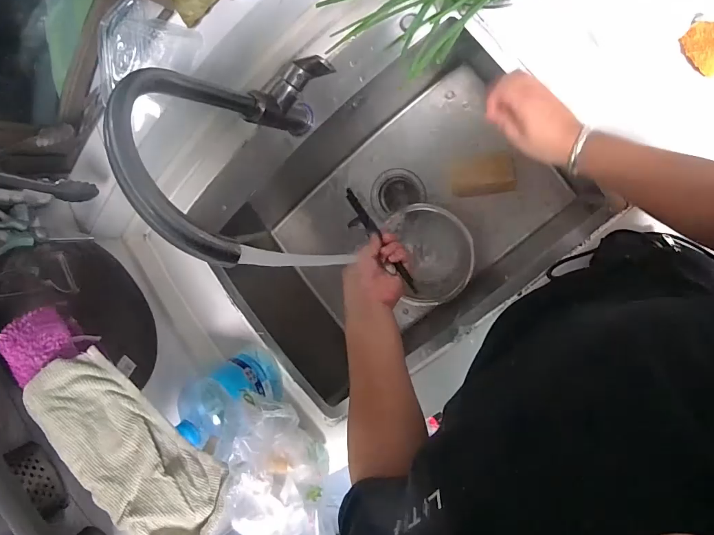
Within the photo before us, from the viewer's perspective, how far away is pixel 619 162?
365 mm

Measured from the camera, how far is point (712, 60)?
14.71 inches

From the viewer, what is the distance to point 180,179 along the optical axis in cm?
70.8

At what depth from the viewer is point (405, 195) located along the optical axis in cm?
85.6

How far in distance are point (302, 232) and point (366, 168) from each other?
0.651ft

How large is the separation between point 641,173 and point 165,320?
30.27 inches

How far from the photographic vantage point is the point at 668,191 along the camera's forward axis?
32.1cm

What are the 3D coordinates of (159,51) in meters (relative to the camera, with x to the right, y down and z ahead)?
(-0.323, -0.305, 0.536)

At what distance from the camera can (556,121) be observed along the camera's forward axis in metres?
0.410

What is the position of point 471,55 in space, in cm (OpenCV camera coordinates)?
(19.7, -39.1, 68.9)

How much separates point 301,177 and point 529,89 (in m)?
0.543

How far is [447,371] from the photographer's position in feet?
1.970

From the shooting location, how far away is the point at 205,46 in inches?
20.02

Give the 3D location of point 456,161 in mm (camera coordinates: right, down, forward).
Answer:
(183, -198, 755)

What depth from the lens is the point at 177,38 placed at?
0.529 metres
